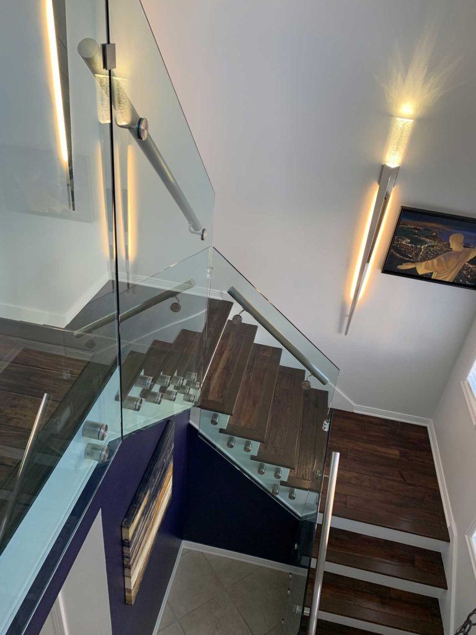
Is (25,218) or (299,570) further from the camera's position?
(299,570)

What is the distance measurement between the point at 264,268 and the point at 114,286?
315cm

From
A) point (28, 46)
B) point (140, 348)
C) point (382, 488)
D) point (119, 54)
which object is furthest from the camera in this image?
point (382, 488)

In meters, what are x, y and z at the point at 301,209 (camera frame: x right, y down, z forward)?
(0.58, -0.99, 4.06)

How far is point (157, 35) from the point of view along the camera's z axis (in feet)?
11.7

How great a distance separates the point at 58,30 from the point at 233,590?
461 cm

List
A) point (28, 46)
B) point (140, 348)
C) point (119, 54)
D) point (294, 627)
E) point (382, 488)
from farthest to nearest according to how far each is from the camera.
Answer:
1. point (382, 488)
2. point (294, 627)
3. point (140, 348)
4. point (28, 46)
5. point (119, 54)

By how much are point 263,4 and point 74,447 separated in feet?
11.3

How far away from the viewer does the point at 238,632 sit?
156 inches

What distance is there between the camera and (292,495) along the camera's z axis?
355cm

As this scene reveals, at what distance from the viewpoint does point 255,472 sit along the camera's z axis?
3512 millimetres

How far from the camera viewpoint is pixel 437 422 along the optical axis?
4.66 meters

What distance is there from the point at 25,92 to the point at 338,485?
3.97 meters

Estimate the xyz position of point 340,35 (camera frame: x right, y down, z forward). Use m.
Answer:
(0.77, -2.12, 3.34)

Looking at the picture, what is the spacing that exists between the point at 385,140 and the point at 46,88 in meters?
2.93

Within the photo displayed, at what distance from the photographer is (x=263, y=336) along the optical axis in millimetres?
3500

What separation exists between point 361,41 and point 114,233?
3.05m

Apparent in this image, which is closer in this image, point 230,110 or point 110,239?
point 110,239

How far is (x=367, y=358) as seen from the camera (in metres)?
4.64

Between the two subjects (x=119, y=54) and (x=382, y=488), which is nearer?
(x=119, y=54)

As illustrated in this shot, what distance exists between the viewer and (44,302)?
1.56 m

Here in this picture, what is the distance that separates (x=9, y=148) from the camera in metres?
1.31

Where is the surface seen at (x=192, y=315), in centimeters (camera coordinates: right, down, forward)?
(-25, -1, 248)
